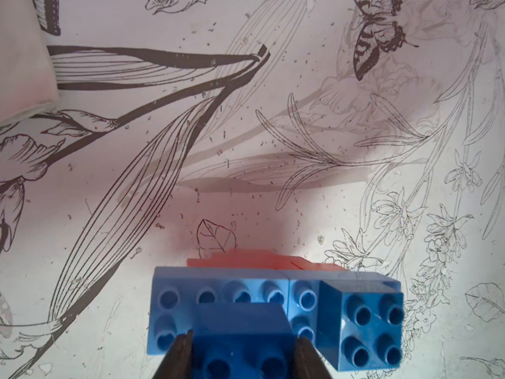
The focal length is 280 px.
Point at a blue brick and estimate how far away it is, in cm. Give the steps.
Position in the image: (360, 305)
Endpoints: (318, 319), (401, 324)
Span in the image = √((401 − 318)² + (324 − 319)²) = 83 px
Actual span ≈ 3.5 cm
Distance = focal length × actual span / span in the image = 280 × 3.5 / 83 = 11.8 cm
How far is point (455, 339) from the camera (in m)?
0.249
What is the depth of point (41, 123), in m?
0.183
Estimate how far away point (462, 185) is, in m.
0.252
